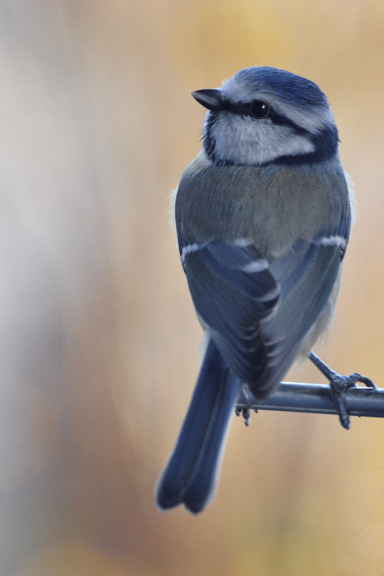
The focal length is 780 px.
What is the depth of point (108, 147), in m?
0.221
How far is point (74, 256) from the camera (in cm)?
21.8
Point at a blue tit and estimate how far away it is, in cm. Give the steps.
Location: (253, 253)
Endpoints: (201, 509), (288, 73)
Span in the image = sqrt((288 - 201)^2 + (509 - 73)^2) = 445 px
True span: about 11.0 cm
Distance = focal length * true span / span in the image = 780 * 11.0 / 445 = 19.3 cm
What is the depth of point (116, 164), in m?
0.219
